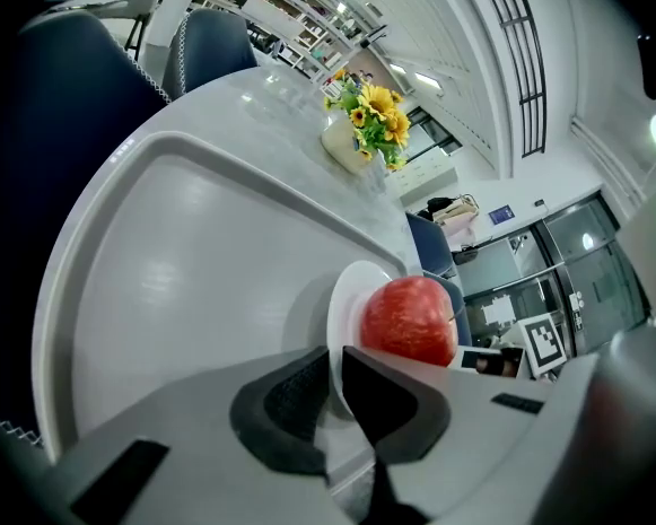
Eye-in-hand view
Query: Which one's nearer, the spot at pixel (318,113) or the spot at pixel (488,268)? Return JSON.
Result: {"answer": "spot at pixel (318,113)"}
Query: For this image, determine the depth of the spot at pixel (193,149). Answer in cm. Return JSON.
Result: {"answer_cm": 10.0}
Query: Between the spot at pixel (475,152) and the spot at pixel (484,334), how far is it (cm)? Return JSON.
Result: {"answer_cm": 388.4}
